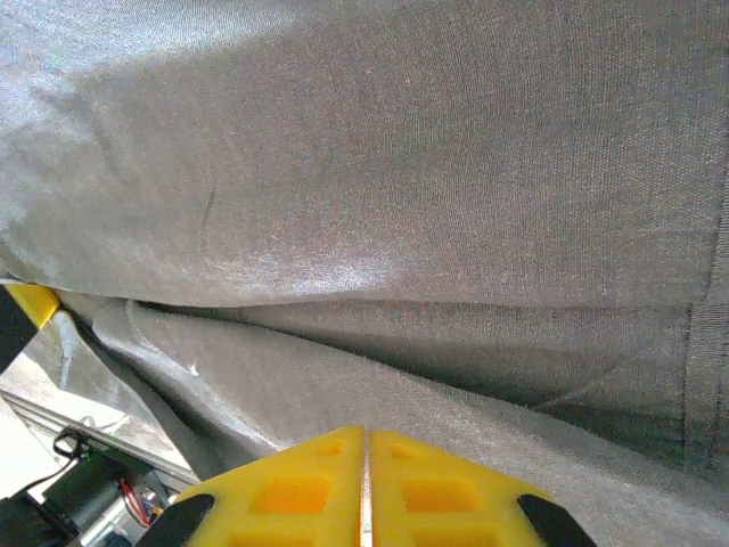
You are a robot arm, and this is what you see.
<question>Depth-wise, point <253, 506> or point <606, 280>: which comes first?</question>
<answer>point <253, 506></answer>
<question>Estimate the distance that separates point <526, 263> and point <641, 466>. I need it in millimeters. Just the number.</question>
<answer>59</answer>
<question>Point <408, 23> is how far from point <67, 484>, in millimeters? Just the number.</question>
<answer>564</answer>
<question>Which is further off, point <170, 65> or point <641, 466>?</question>
<answer>point <170, 65></answer>
<question>Which is the closer of the two, point <408, 23> or point <67, 484>?</question>
<answer>point <408, 23></answer>
<question>Measure point <606, 280> to point <170, 65>, straight line. I need it in millimeters. Just the number.</question>
<answer>143</answer>
<question>Give me the range from the camera to point <526, 263>. I need it in millimeters. Just the number.</question>
<answer>102</answer>
